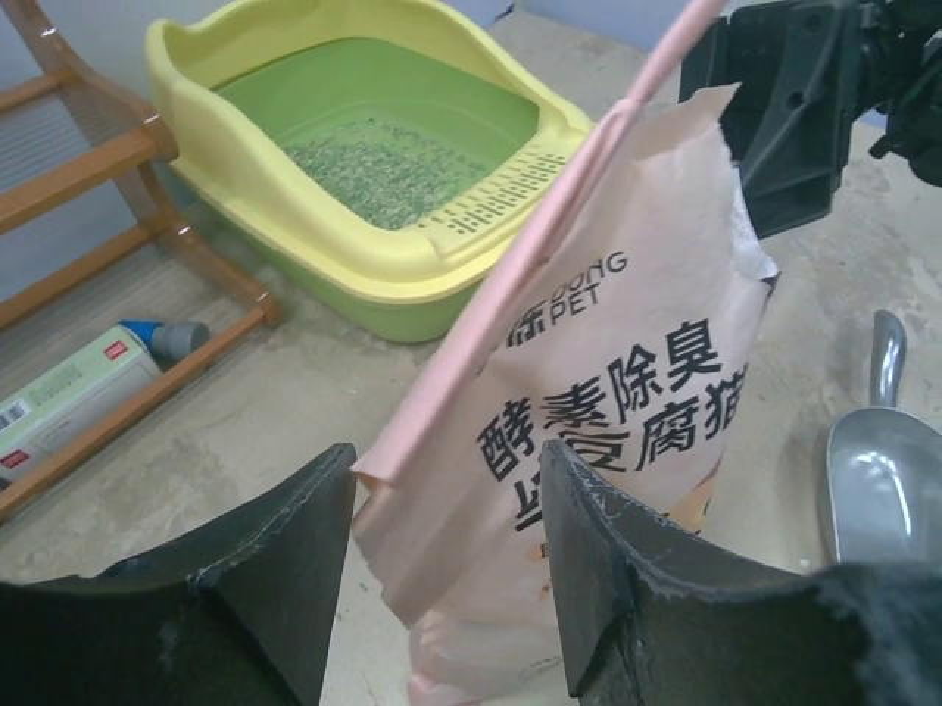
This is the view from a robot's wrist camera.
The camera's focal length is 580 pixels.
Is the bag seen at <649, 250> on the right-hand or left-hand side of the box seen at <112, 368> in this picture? right
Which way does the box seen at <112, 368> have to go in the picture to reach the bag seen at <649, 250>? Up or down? up
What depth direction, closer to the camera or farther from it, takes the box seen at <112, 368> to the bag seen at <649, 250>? closer
